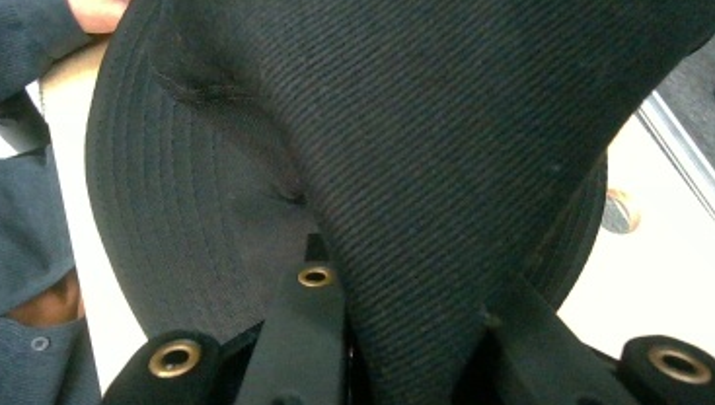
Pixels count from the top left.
Can you tell me whether the crown fabric seen at [431, 184] or point [10, 215] is closer to the camera? -> the crown fabric seen at [431, 184]
Point [593, 298] is how far from the camera in millimeters? -> 407 millimetres
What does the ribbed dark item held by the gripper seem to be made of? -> It seems to be made of woven fabric.
depth from camera for point [184, 351]
[millimeters] -> 64 millimetres
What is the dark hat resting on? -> The dark hat is resting on a pale table.
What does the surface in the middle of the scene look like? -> It is a pale, smooth tabletop.
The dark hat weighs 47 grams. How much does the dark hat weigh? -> The dark hat weighs 47 grams.
